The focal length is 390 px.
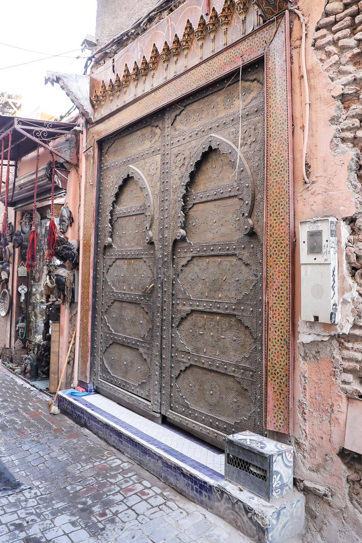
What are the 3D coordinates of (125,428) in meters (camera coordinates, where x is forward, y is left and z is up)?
(3.87, 0.55, -1.55)

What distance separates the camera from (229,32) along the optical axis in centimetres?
333

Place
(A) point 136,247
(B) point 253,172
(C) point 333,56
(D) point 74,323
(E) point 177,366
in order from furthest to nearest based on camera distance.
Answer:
(D) point 74,323
(A) point 136,247
(E) point 177,366
(B) point 253,172
(C) point 333,56

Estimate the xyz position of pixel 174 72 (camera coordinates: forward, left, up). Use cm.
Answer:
(394, 6, 200)

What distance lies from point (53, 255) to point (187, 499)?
3.55 meters

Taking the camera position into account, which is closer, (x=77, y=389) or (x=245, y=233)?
(x=245, y=233)

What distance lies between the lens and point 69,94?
5086 millimetres

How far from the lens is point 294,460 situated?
2.62 meters

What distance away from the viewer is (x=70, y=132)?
18.1ft

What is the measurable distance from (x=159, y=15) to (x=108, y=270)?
9.72 ft

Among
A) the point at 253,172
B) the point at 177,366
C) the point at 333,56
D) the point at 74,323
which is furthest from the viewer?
the point at 74,323

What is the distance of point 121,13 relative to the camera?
5.09 metres

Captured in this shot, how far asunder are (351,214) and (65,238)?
163 inches

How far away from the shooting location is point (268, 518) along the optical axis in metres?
2.37

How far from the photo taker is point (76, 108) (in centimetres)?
558

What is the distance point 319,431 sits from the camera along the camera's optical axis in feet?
8.22

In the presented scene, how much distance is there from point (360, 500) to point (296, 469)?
1.39ft

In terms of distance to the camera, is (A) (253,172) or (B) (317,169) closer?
(B) (317,169)

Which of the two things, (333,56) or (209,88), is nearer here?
(333,56)

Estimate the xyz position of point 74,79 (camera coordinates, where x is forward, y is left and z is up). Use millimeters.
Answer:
(5039, 1375, 2469)

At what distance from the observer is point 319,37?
8.60 feet

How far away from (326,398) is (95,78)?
473cm

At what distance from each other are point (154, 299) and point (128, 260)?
732 mm
